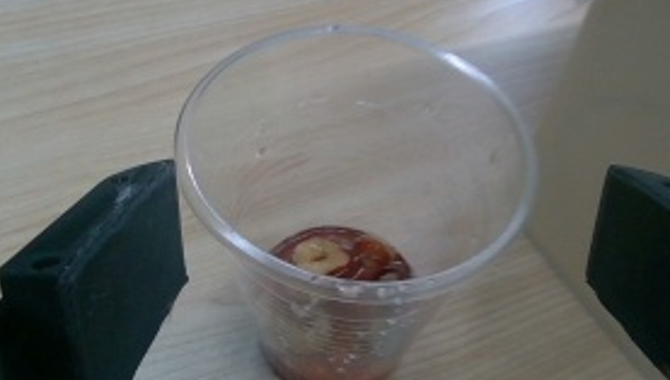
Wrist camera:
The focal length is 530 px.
In the real scene, the spot at (175, 359) and the counter at (8, 93) are separated by 0.155 m, point to point.
Between the counter at (8, 93) and the spot at (656, 274), the one that comes first in depth is the spot at (656, 274).
Relative to the camera, the spot at (52, 52) sits at a depth of 0.256 m.
The real-world distance between the spot at (656, 274) and the spot at (156, 352) is approximately 0.143 m.
The camera depth at the spot at (175, 359) is 0.167 m.
The z-distance from the camera to the spot at (54, 64) is 0.250 m.
